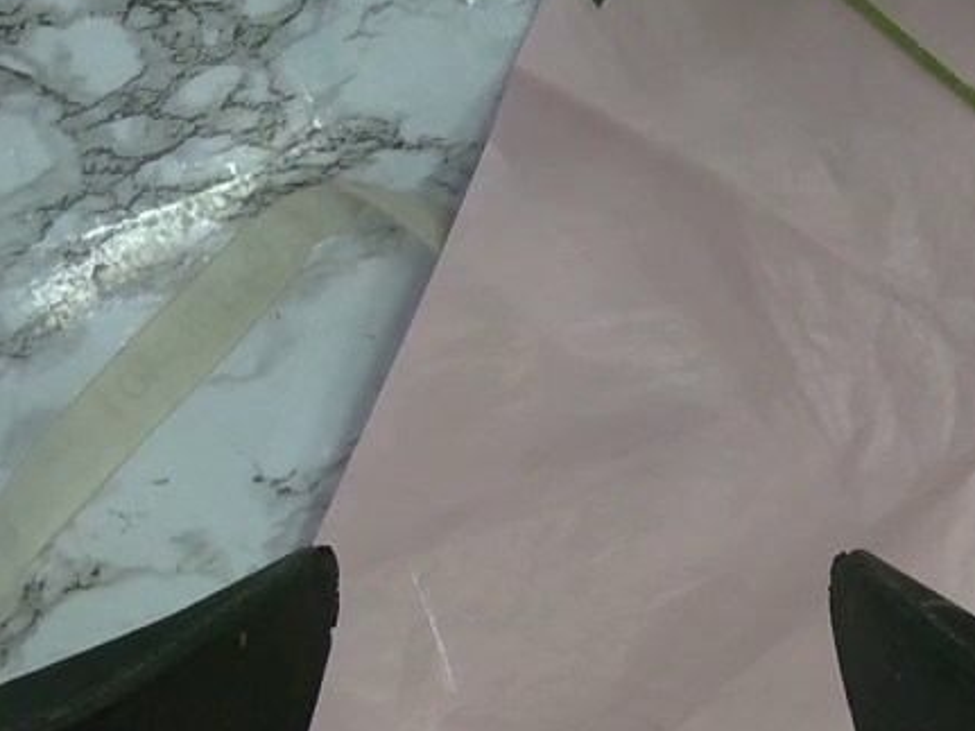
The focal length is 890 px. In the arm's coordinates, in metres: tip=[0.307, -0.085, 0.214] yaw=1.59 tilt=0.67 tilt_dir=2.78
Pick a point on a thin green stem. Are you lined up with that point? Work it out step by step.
Thin green stem: pixel (964, 89)
Spot straight below the gripper: (450, 379)
Gap right in the picture ~ 0.210 m
Gap up in the picture ~ 0.108 m
Picture right, in the arm's axes = (cos(yaw), sin(yaw)) = (cos(1.59), sin(1.59)) = (-0.019, 1.000)
Picture up, in the arm's axes = (-sin(yaw), cos(yaw)) = (-1.000, -0.019)
Move = gap right * picture right + gap up * picture up = 0.210 * (-0.019, 1.000) + 0.108 * (-1.000, -0.019) = (-0.112, 0.208) m
New position = tip + move = (0.307, -0.085) + (-0.112, 0.208) = (0.195, 0.123) m
Distance to move = sqrt((-0.112)**2 + 0.208**2) = 0.236 m
Lined up (within 0.02 m)? 0.236 >= 0.02, so no
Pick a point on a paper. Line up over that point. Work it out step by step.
Paper: pixel (763, 315)
Spot straight below the gripper: (450, 379)
Gap right in the picture ~ 0.127 m
Gap up in the picture ~ 0.020 m
Picture right, in the arm's axes = (cos(yaw), sin(yaw)) = (cos(1.59), sin(1.59)) = (-0.019, 1.000)
Picture up, in the arm's axes = (-sin(yaw), cos(yaw)) = (-1.000, -0.019)
Move = gap right * picture right + gap up * picture up = 0.127 * (-0.019, 1.000) + 0.020 * (-1.000, -0.019) = (-0.022, 0.127) m
New position = tip + move = (0.307, -0.085) + (-0.022, 0.127) = (0.285, 0.042) m
Distance to move = sqrt((-0.022)**2 + 0.127**2) = 0.129 m
Lined up already (within 0.02 m)? 0.129 >= 0.02, so no
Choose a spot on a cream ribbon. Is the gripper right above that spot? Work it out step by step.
Cream ribbon: pixel (236, 288)
Spot straight below the gripper: (450, 379)
Gap right in the picture ~ -0.071 m
Gap up in the picture ~ 0.035 m
Picture right, in the arm's axes = (cos(yaw), sin(yaw)) = (cos(1.59), sin(1.59)) = (-0.019, 1.000)
Picture up, in the arm's axes = (-sin(yaw), cos(yaw)) = (-1.000, -0.019)
Move = gap right * picture right + gap up * picture up = -0.071 * (-0.019, 1.000) + 0.035 * (-1.000, -0.019) = (-0.034, -0.072) m
New position = tip + move = (0.307, -0.085) + (-0.034, -0.072) = (0.273, -0.157) m
Distance to move = sqrt((-0.034)**2 + (-0.072)**2) = 0.080 m
Lined up (within 0.02 m)? 0.080 >= 0.02, so no
